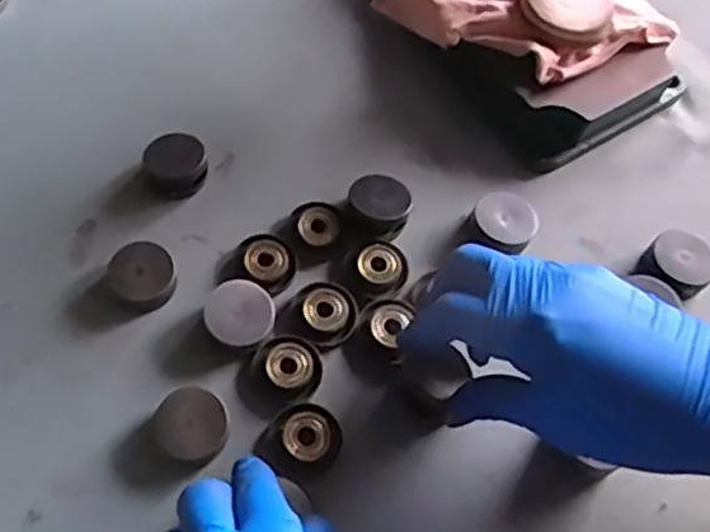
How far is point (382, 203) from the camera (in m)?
0.391
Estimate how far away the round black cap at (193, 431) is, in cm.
34.4
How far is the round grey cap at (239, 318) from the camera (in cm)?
37.0
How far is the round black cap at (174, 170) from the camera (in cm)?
41.1
